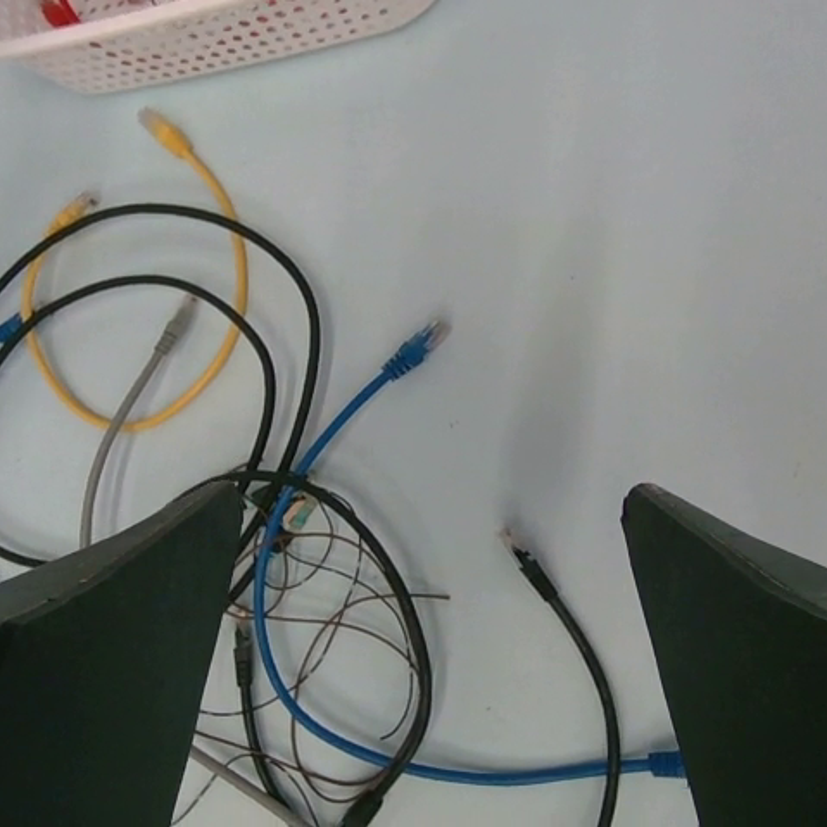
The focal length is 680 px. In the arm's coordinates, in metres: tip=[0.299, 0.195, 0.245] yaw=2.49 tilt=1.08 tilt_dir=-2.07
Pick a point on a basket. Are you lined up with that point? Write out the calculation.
Basket: at (126, 47)
Spot straight below the gripper: (558, 517)
Gap right in the image ≈ -0.235 m
Gap up in the image ≈ 0.282 m
Image right, in the arm's axes = (cos(yaw), sin(yaw)) = (cos(2.49), sin(2.49)) = (-0.795, 0.606)
Image up, in the arm's axes = (-sin(yaw), cos(yaw)) = (-0.606, -0.795)
Move = gap right × image right + gap up × image up = -0.235 × (-0.795, 0.606) + 0.282 × (-0.606, -0.795) = (0.016, -0.367) m
Goal = tip + move = (0.299, 0.195) + (0.016, -0.367) = (0.315, -0.172) m
Distance to move = √(0.016² + (-0.367)²) = 0.367 m
Lined up (within 0.02 m)? 0.367 ≥ 0.02, so no
